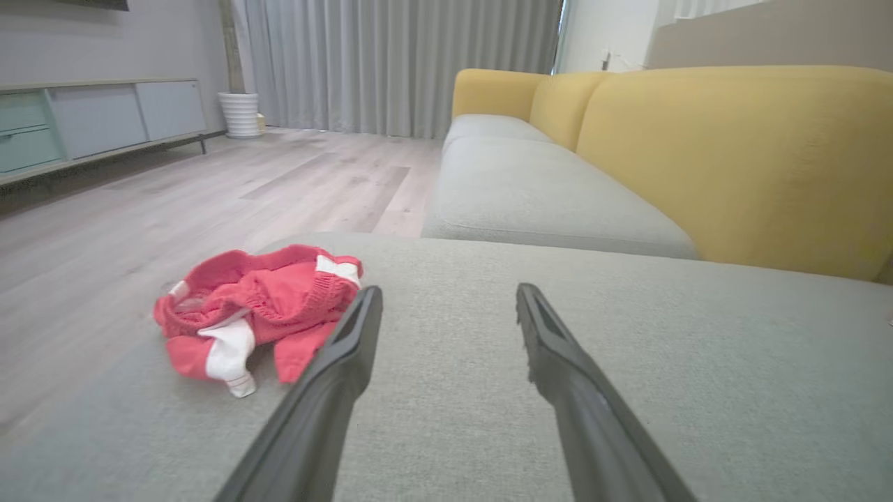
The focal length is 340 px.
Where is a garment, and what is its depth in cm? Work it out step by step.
Location: (249, 300)
Edge pixels: (167, 344), (358, 287)
Size in the image = √((358 − 167)² + (344 − 287)²) = 199 px
Real size ≈ 14.6 cm
Distance = focal length × real size ÷ size in the image = 340 × 14.6 ÷ 199 = 24.9 cm
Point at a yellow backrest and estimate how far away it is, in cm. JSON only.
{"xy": [748, 145], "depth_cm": 62.6}
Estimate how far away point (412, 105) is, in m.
3.56
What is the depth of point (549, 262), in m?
0.45
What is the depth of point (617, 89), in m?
1.23
